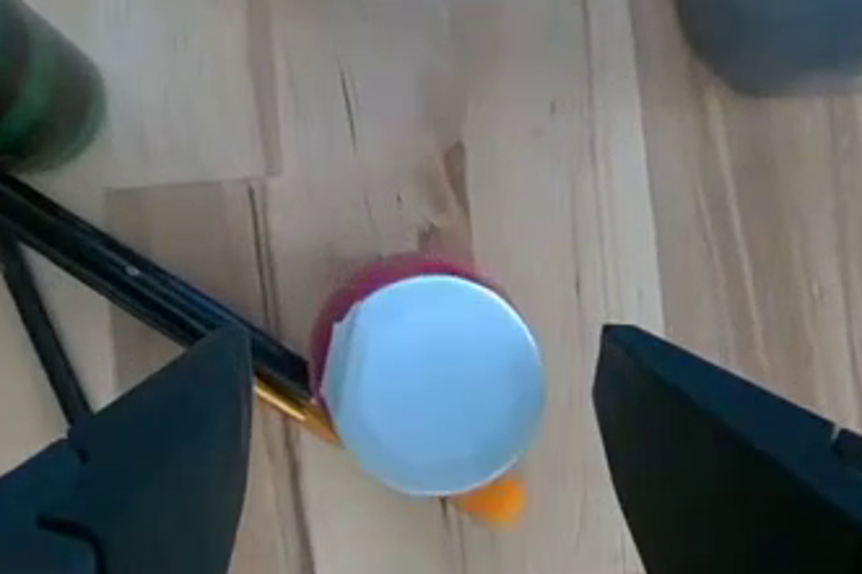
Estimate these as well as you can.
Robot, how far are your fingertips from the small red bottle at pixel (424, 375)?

7 mm, roughly.

